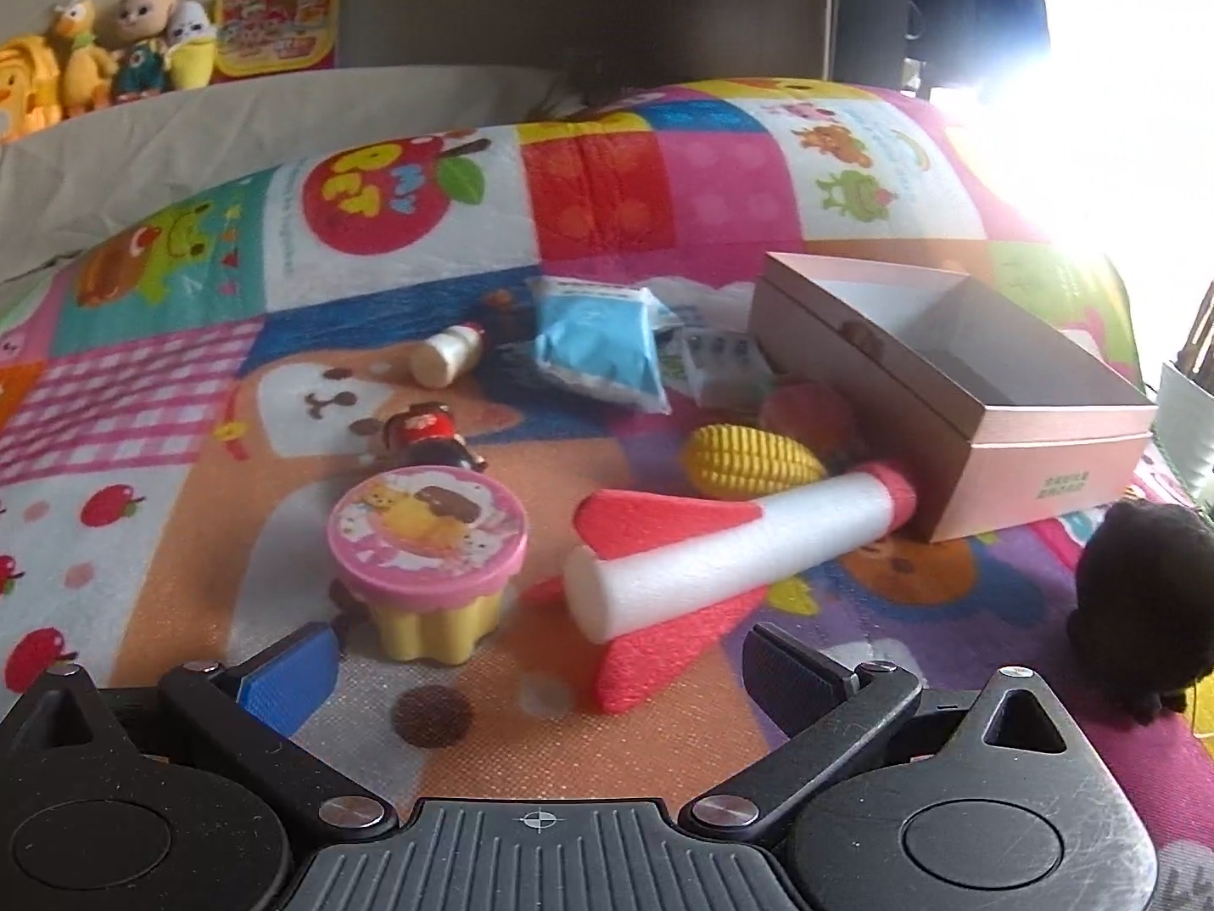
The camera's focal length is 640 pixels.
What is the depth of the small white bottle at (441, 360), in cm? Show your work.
True size ≈ 4.3 cm
Edge pixels: (412, 375), (483, 340)
Size in the image = √((483 − 412)² + (375 − 340)²) = 79 px
Depth = focal length × true size / size in the image = 640 × 4.3 / 79 = 34.8 cm
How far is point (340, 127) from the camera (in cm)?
88.7
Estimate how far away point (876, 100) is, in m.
0.504
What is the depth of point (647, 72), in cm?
102.3
